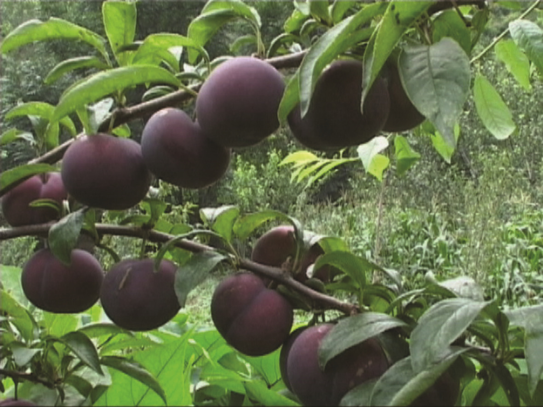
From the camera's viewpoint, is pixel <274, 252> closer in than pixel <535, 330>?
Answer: no
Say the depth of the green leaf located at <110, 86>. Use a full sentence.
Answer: Relative to the camera, the green leaf located at <110, 86> sits at a depth of 60.4 centimetres.
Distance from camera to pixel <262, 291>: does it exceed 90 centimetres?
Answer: no
